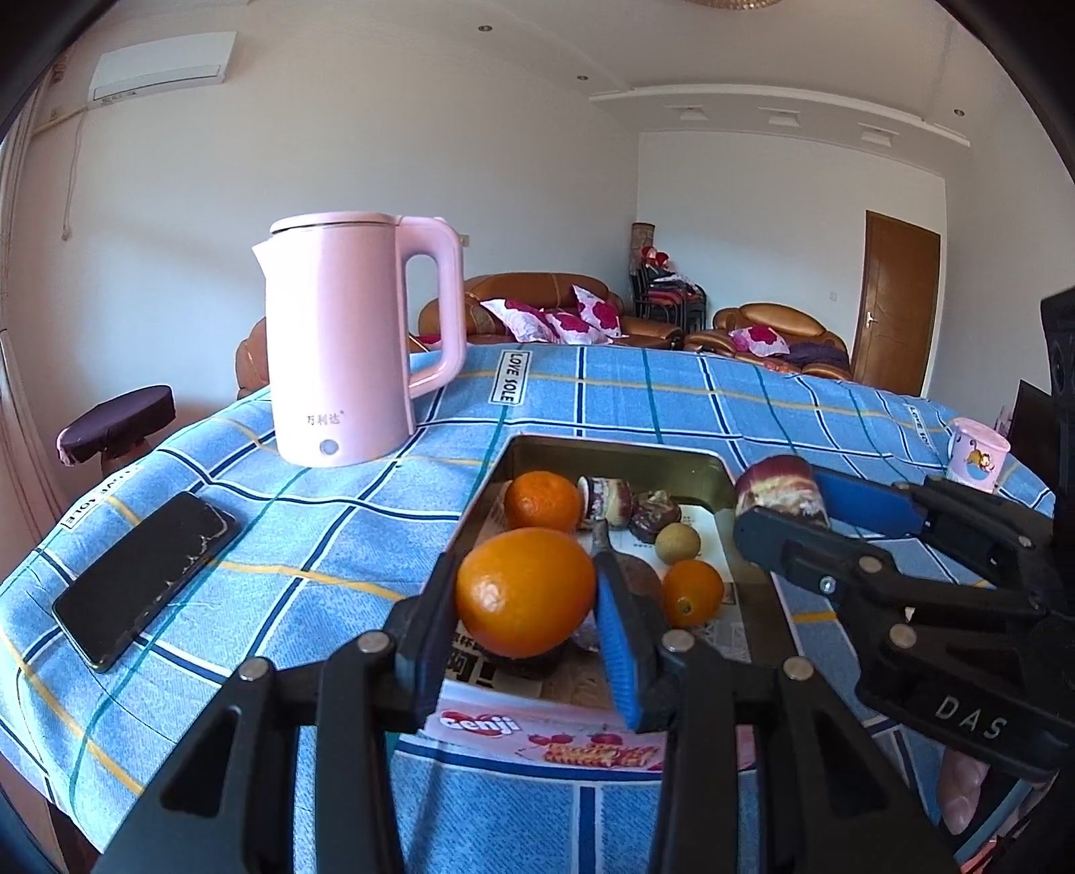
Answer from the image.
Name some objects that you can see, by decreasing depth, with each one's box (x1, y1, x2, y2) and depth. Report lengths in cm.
- brown leather sofa: [685, 303, 852, 381]; 304.7 cm
- pink floral pillow: [573, 286, 624, 338]; 303.8 cm
- pink floral pillow: [729, 325, 789, 357]; 292.4 cm
- brown leather sofa: [418, 272, 683, 349]; 285.5 cm
- pink floral pillow: [544, 311, 611, 346]; 257.0 cm
- pink floral pillow: [481, 299, 563, 344]; 231.2 cm
- brown leather sofa: [235, 318, 429, 399]; 135.3 cm
- pink electric kettle: [253, 212, 466, 467]; 31.4 cm

